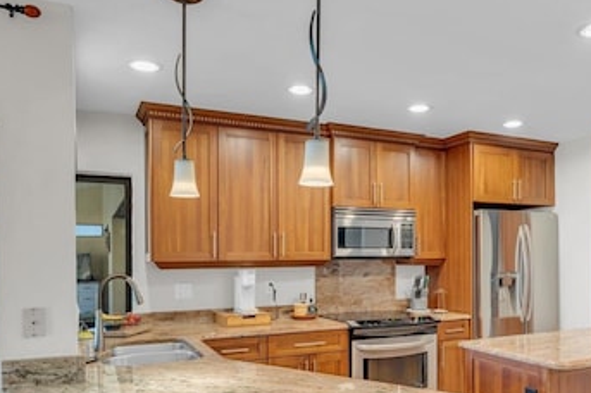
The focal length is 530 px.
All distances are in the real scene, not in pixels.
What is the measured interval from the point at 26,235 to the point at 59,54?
0.76 m

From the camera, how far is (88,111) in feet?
13.2

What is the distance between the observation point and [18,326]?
7.15ft

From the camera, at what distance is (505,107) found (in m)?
3.83

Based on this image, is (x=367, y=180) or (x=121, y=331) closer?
(x=121, y=331)

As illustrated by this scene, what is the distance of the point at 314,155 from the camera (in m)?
2.16

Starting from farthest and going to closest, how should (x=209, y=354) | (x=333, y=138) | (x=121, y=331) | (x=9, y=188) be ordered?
(x=333, y=138) → (x=121, y=331) → (x=209, y=354) → (x=9, y=188)

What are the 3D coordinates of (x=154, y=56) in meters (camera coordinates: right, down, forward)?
(-0.73, -0.71, 2.97)

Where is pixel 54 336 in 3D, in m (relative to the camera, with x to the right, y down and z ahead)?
(-0.98, 0.58, 2.21)

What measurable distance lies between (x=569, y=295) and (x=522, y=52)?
271 centimetres

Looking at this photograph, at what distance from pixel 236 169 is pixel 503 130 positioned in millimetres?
2247

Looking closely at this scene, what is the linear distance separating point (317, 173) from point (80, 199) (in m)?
2.37

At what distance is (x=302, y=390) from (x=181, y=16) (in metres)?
1.70

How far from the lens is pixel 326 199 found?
4.33 meters

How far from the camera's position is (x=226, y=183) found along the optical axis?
4.04 meters

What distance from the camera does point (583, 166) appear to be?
15.2 ft

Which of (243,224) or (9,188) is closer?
(9,188)

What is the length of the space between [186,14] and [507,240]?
10.7 ft

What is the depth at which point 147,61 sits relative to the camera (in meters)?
3.05

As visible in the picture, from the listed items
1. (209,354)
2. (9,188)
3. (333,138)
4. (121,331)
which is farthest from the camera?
(333,138)

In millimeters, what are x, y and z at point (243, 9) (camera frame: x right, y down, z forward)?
(-212, -791, 2442)

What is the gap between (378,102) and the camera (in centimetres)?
378

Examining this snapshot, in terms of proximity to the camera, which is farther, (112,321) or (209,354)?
(112,321)
